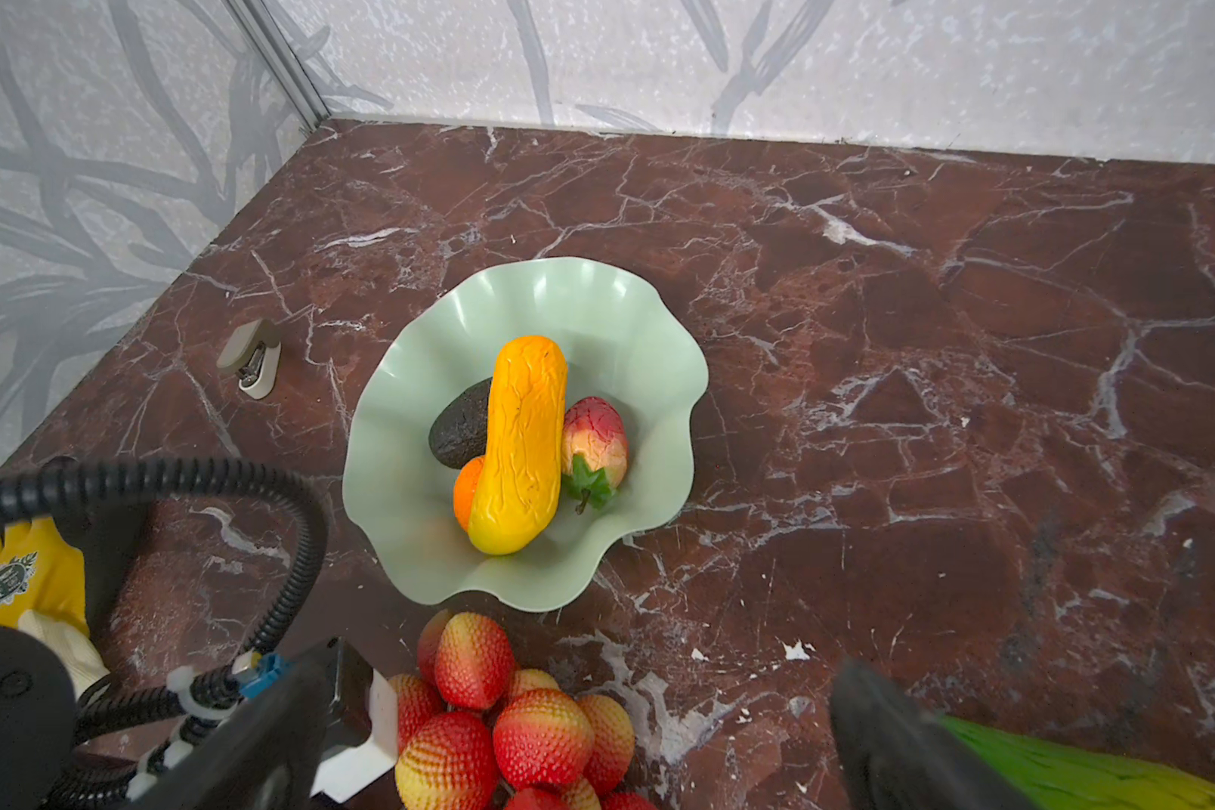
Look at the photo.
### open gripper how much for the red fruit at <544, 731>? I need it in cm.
4.2 centimetres

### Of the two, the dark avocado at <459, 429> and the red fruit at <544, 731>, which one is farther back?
the dark avocado

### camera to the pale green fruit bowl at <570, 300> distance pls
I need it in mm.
363 millimetres

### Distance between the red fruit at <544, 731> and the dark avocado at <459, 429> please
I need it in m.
0.172 metres

